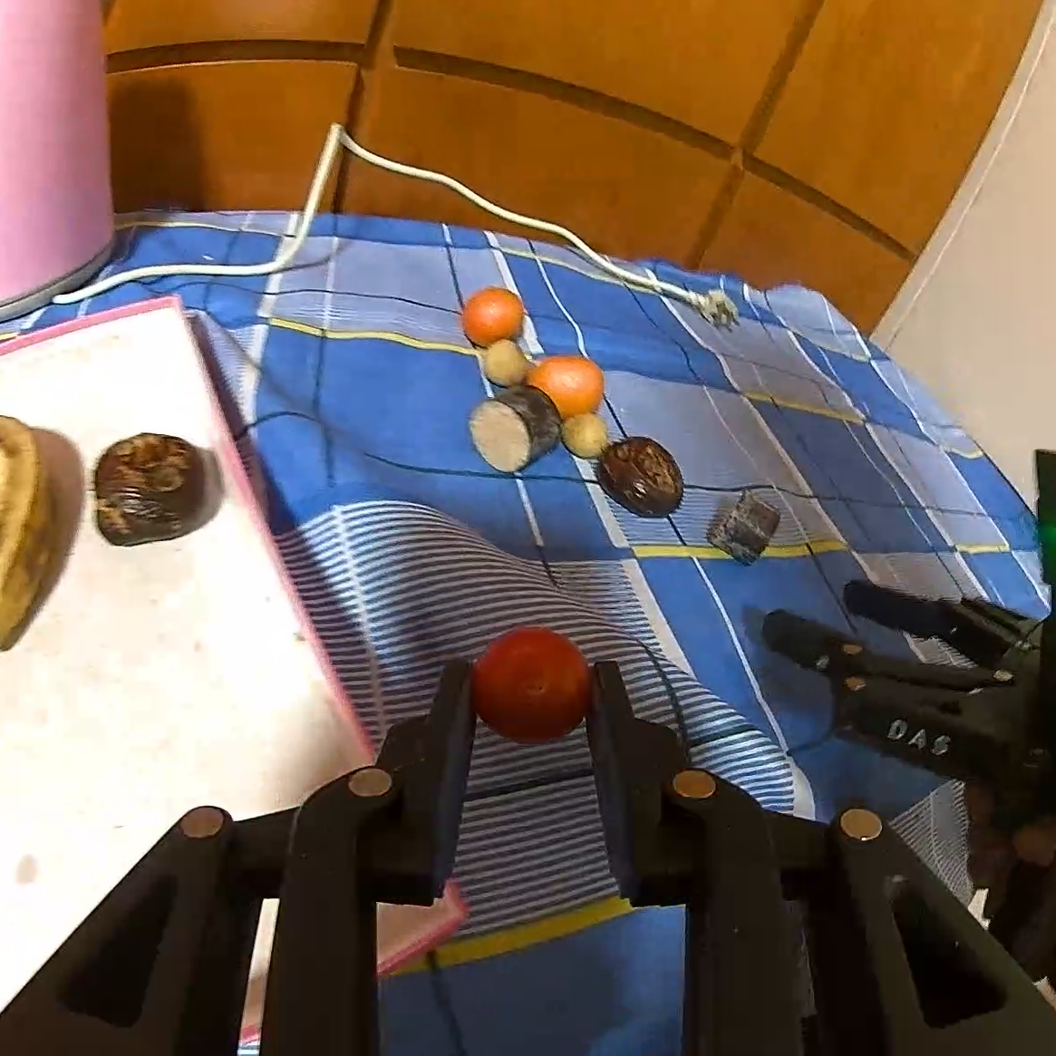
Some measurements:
Query: To make the dark brown fruit seen at (x=640, y=472) as far from the camera as the red tomato seen at (x=529, y=681), which way would the dark brown fruit seen at (x=640, y=472) need to move, toward the camera or away from the camera?
Result: toward the camera
Query: In a selfie-style mirrored version of this photo, is the pink-rimmed tray seen at (x=237, y=689) on the left side?
Result: no
Query: Picture a shutter sliding up over the image from the bottom. Which gets covered first: the red tomato seen at (x=529, y=681) or the dark brown fruit seen at (x=640, y=472)?
Result: the red tomato
